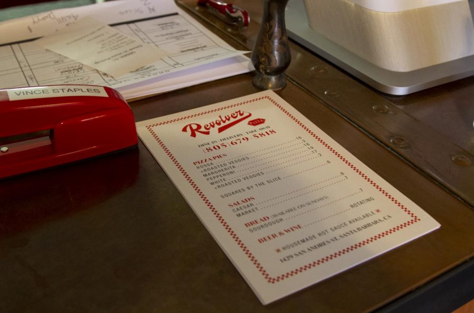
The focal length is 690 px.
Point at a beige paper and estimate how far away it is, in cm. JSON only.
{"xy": [101, 48], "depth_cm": 66.3}
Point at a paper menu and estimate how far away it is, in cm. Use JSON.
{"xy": [280, 192], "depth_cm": 49.0}
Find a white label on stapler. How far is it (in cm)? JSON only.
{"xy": [56, 92], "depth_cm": 50.5}
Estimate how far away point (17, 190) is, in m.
0.487
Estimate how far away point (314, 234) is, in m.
0.457
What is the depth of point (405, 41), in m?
0.601
